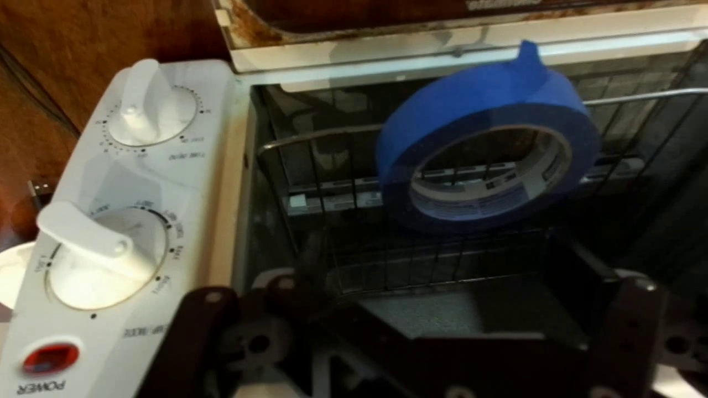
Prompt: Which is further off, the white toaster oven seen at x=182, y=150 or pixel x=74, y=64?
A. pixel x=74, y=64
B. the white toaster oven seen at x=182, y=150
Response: A

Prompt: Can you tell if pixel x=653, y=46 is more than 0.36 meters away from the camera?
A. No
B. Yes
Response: A

